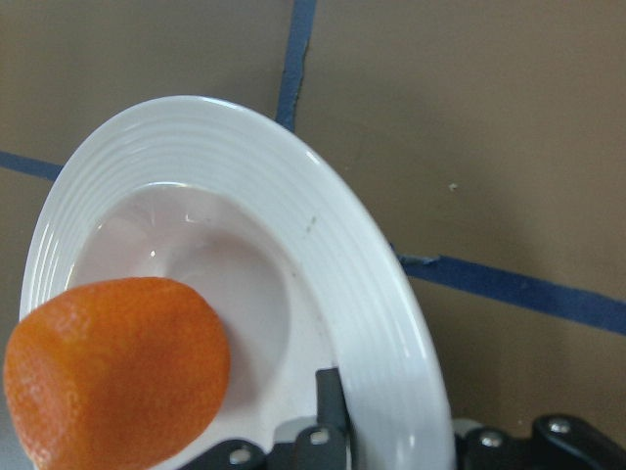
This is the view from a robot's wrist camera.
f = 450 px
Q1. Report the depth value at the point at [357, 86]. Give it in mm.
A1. Depth: 168 mm.

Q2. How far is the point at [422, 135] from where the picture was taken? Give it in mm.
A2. 157 mm, roughly.

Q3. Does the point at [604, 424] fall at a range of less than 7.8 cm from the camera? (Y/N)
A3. N

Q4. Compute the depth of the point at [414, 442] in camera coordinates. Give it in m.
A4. It's 0.110 m away.

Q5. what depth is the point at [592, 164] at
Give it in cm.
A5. Around 13.2 cm.

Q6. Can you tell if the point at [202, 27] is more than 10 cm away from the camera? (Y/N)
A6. Y

